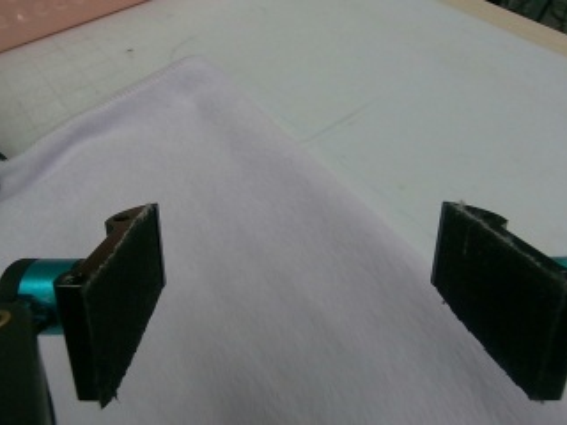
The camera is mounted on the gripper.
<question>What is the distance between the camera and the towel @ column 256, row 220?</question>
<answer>roughly 202 mm</answer>
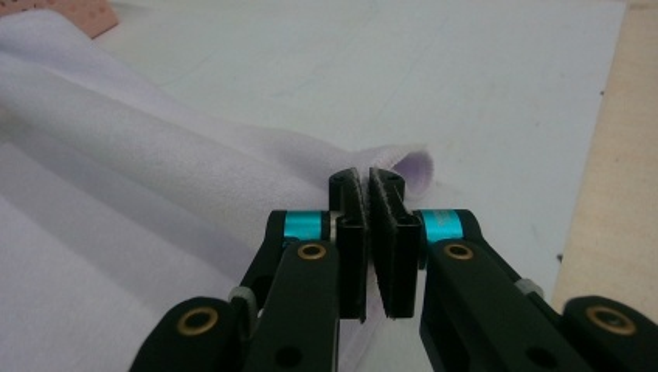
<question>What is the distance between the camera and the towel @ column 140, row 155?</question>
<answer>roughly 177 mm</answer>
